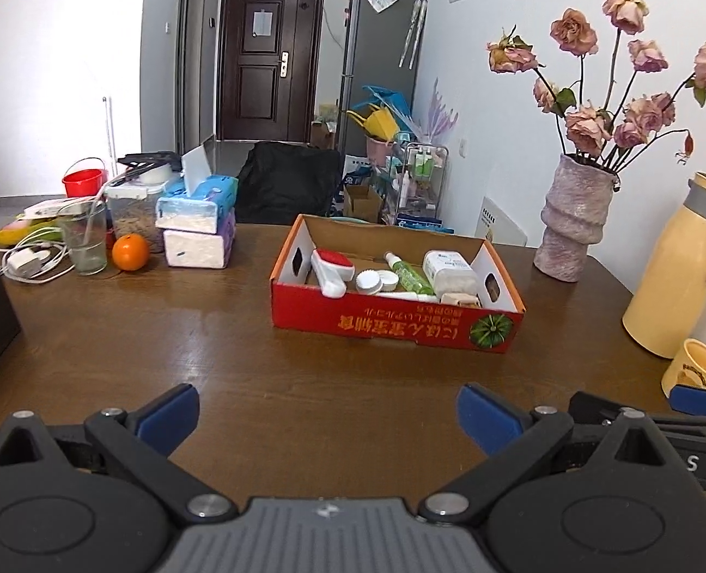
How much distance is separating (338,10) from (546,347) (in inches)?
184.39

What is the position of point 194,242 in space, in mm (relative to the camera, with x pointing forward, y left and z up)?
(603, 248, 70)

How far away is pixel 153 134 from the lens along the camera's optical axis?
271.8 cm

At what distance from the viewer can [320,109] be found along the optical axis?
4446mm

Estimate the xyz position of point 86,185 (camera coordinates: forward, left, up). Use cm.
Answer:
(233.4, 183.8, 70.7)

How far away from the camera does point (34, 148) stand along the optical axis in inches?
91.22

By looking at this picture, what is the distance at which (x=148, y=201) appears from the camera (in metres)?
0.59

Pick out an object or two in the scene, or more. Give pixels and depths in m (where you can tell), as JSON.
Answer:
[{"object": "white square bottle", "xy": [449, 272], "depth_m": 0.576}, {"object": "red cardboard box", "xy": [387, 324], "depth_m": 0.515}, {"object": "green spray bottle", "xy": [408, 275], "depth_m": 0.632}, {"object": "glass", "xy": [84, 242]}]

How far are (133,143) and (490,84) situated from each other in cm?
234.7

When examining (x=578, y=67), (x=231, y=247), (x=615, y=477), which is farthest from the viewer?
(x=578, y=67)

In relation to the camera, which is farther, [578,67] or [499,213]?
[499,213]

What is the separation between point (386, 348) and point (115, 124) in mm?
2796

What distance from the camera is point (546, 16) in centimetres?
110.9

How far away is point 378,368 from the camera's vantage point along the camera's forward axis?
0.49m

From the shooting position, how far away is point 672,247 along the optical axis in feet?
1.69

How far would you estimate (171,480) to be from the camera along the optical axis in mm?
63

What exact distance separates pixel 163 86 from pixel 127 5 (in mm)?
861

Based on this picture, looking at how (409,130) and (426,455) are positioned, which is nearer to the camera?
(426,455)
